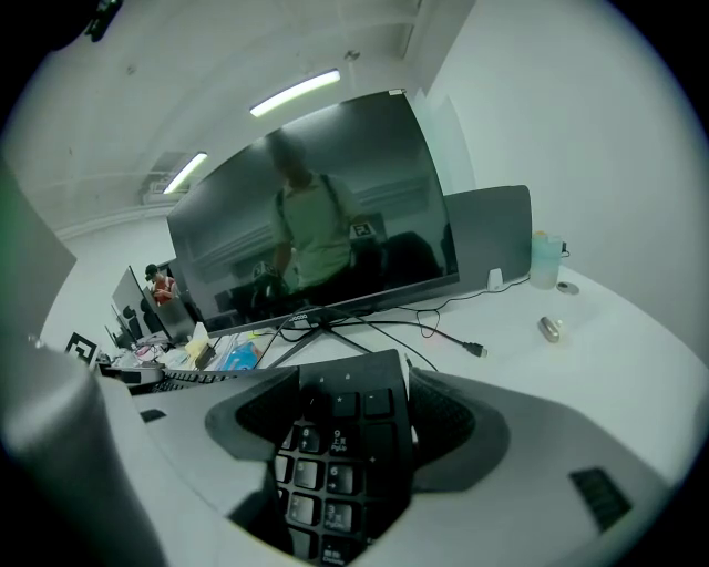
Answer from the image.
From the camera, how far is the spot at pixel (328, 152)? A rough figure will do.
around 22 centimeters

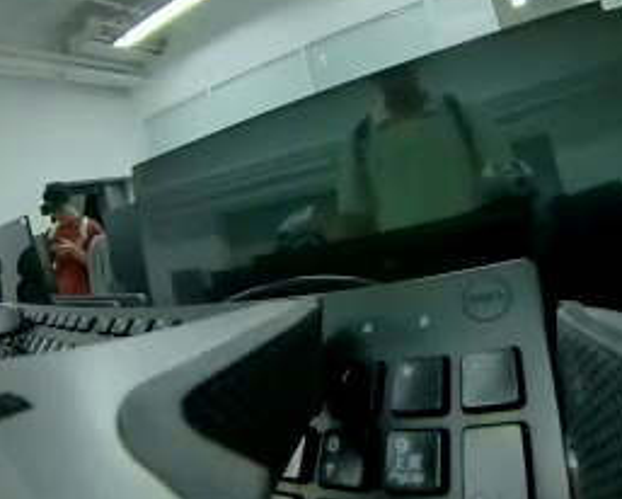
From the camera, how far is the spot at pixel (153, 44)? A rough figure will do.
around 362 centimeters

